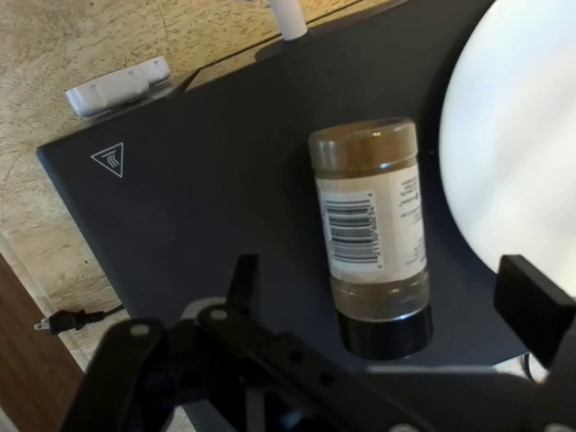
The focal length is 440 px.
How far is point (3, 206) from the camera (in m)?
0.41
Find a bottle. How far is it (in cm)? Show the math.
Position in the image: (364, 150)
Edges: (327, 246), (423, 235)
Apparent size = √((423 − 327)² + (246 − 235)²) = 97 px
Actual size ≈ 4.0 cm
Depth = focal length × actual size / apparent size = 440 × 4.0 / 97 = 18.1 cm
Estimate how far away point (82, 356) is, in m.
0.46
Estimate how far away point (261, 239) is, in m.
0.22
